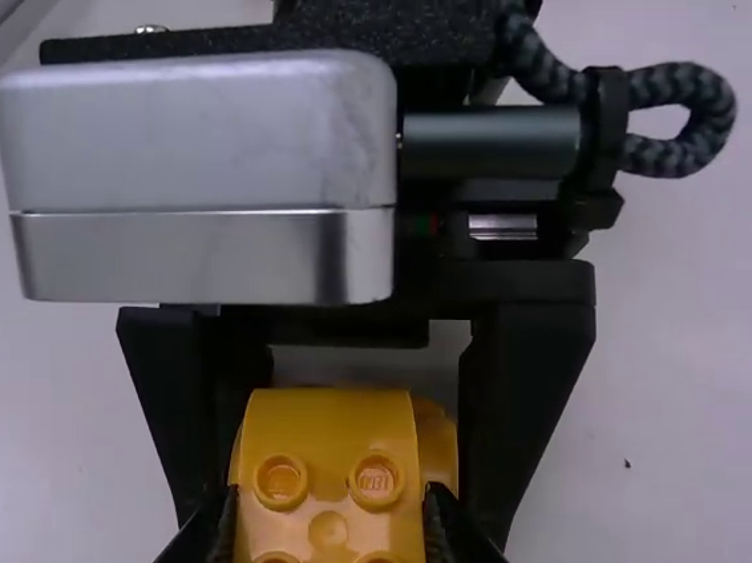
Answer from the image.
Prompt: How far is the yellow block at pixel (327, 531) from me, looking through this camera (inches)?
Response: Around 3.4 inches

